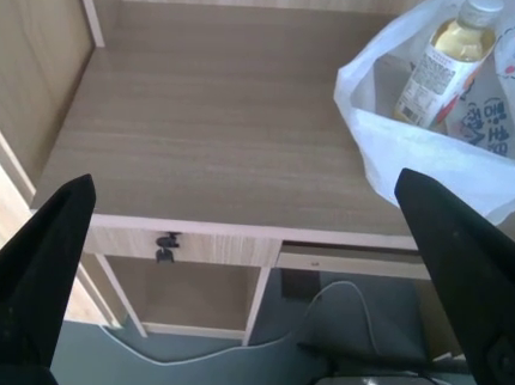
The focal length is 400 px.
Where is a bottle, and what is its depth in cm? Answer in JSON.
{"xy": [459, 49], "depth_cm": 44.6}
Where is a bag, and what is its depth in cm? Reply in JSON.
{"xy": [501, 104], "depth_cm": 51.2}
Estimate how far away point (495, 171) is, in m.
0.401
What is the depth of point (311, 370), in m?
1.032
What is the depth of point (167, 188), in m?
0.496
